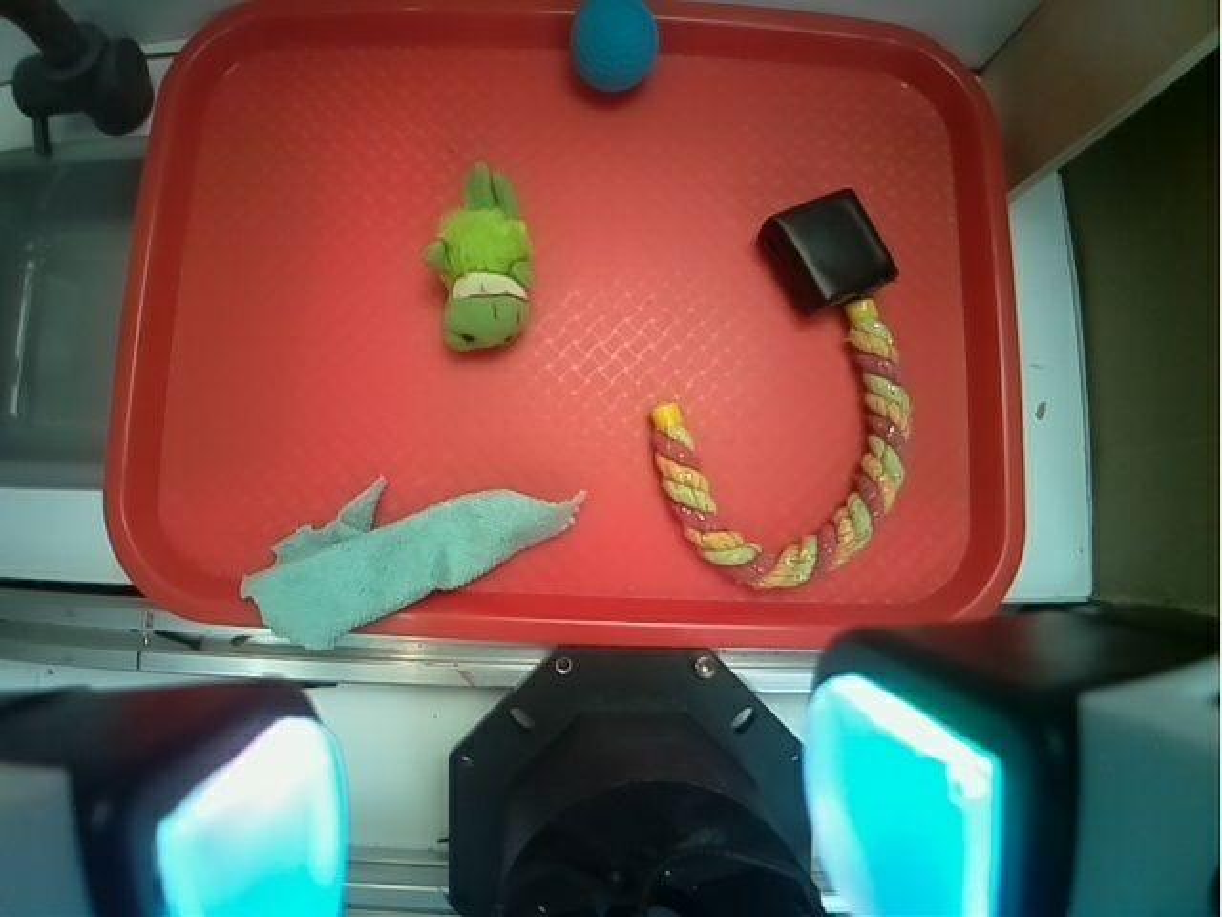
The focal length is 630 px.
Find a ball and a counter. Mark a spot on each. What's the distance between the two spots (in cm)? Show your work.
Ball: pixel (613, 42), depth ≈ 28.0 cm
Counter: pixel (1047, 383), depth ≈ 30.0 cm
Difference in the image plane ≈ 26.5 cm
Depth difference = 30.0 − 28.0 = 2.0 cm
Distance = √(difference in the image plane² + depth difference²) = √(26.5² + 2.0²) = 26.6 cm
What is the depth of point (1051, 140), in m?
0.272
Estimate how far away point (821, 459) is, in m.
0.288
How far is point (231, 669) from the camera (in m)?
0.280
